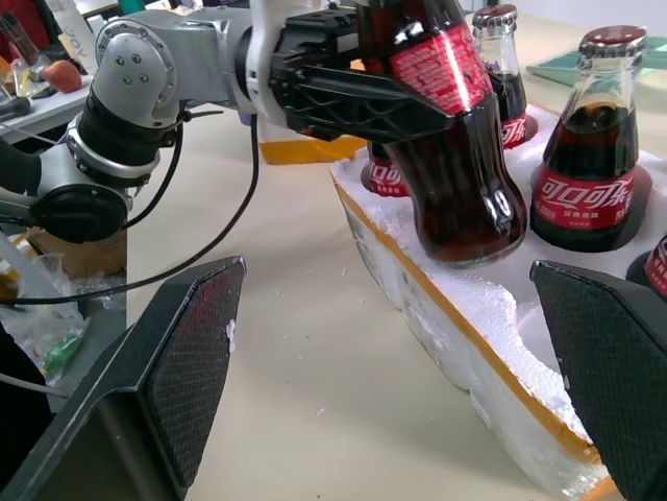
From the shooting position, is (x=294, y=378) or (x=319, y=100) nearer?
(x=319, y=100)

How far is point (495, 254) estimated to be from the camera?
203 mm

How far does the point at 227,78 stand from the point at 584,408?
232 millimetres

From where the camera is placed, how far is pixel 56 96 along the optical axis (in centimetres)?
116.1

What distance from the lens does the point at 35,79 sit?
4.107ft

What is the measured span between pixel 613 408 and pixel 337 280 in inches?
11.44

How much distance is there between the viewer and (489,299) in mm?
198

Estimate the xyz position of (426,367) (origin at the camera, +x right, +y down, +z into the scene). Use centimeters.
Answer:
(6.6, 8.0, 27.8)

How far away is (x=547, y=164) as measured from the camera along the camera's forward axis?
240 millimetres

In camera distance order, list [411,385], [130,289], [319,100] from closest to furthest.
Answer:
1. [319,100]
2. [411,385]
3. [130,289]

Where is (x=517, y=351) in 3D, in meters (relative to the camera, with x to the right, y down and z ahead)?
(0.078, 0.042, 0.171)

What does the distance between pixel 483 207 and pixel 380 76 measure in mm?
77

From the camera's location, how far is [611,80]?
20.0cm

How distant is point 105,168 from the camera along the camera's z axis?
287 millimetres

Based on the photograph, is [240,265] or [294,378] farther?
[294,378]

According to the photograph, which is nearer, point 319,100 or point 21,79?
point 319,100

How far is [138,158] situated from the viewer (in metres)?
0.290

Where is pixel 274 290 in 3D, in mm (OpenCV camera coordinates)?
(-49, 36, 363)

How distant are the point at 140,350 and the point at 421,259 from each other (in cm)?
18.6

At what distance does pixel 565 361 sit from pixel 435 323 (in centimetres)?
15.0

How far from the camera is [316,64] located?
189 millimetres

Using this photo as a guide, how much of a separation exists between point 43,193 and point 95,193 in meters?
0.035

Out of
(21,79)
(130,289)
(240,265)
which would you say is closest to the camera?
(240,265)
